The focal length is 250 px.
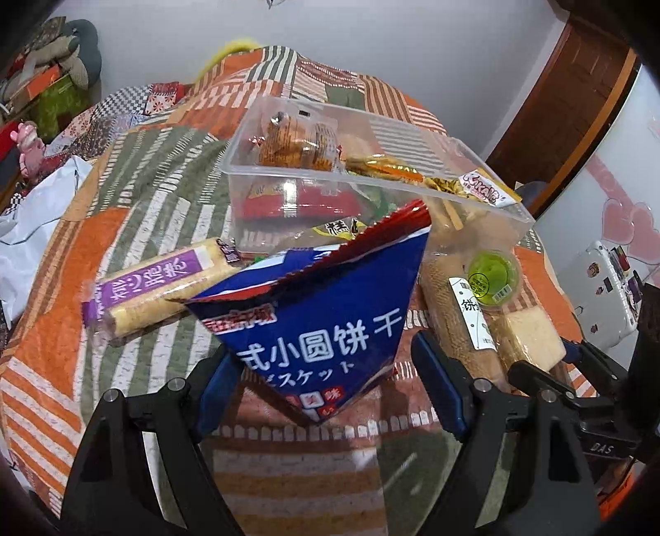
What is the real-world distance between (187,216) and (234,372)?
0.152m

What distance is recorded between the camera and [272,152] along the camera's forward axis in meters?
0.180

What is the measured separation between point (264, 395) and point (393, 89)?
786mm

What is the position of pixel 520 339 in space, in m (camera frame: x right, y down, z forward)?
(0.131, 0.051, 0.133)

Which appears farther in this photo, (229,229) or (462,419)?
(229,229)

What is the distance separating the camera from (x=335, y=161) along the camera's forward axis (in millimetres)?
202

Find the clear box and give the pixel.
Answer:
(487, 198)

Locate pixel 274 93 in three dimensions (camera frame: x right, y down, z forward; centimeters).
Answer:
(-10.7, -33.2, 39.6)

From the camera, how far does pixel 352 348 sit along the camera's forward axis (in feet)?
0.270

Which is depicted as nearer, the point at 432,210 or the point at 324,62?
the point at 432,210

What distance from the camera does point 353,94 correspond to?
52.3cm

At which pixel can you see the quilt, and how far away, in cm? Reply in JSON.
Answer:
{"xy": [136, 186], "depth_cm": 18.3}

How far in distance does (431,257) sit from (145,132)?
0.355 metres

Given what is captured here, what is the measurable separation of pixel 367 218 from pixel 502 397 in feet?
0.429

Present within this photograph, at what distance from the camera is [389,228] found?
0.225 feet

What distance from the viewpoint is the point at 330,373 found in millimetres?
85

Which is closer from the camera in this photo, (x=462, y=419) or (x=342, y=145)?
(x=462, y=419)

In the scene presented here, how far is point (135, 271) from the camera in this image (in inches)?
4.94

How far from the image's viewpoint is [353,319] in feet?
0.261
